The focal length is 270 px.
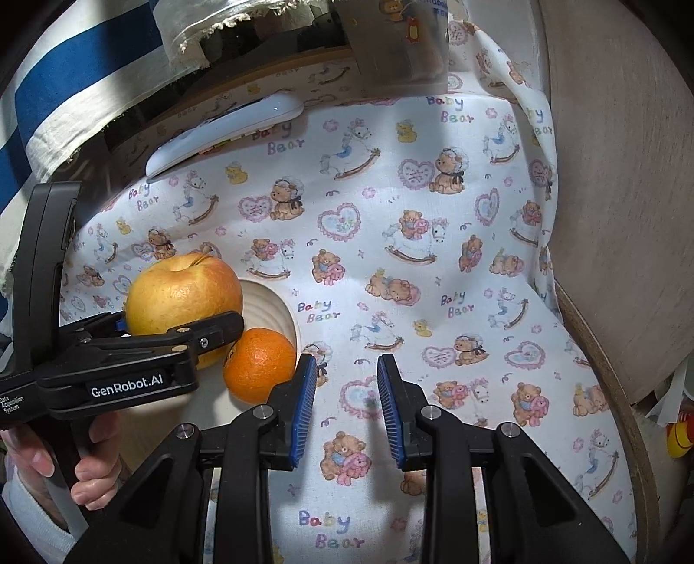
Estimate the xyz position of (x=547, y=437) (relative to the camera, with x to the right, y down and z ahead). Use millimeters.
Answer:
(131, 95, 118)

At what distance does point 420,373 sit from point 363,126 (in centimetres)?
18.8

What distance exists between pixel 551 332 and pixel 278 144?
26.7 cm

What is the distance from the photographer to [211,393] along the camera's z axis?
6.95 inches

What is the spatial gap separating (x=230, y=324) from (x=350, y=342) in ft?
0.29

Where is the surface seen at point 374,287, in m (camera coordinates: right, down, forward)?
(0.025, -0.004, 0.241)

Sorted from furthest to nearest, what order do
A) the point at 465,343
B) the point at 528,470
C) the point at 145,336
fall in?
the point at 465,343 > the point at 145,336 > the point at 528,470

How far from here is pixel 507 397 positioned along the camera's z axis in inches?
5.85

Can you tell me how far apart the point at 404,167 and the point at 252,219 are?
0.13 meters

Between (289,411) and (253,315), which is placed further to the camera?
(253,315)

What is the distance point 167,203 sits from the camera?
0.591 ft

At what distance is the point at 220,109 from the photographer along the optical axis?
0.23 metres

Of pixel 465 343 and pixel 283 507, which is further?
pixel 465 343

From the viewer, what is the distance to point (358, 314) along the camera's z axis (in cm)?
21.7

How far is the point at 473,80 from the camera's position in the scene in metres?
0.18

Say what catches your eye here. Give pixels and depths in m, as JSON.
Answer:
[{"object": "bear-print cloth", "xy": [434, 282], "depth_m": 0.217}, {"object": "orange", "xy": [260, 365], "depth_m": 0.143}]

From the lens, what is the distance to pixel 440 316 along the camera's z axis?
22.9 cm

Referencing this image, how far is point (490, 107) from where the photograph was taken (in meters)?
0.15
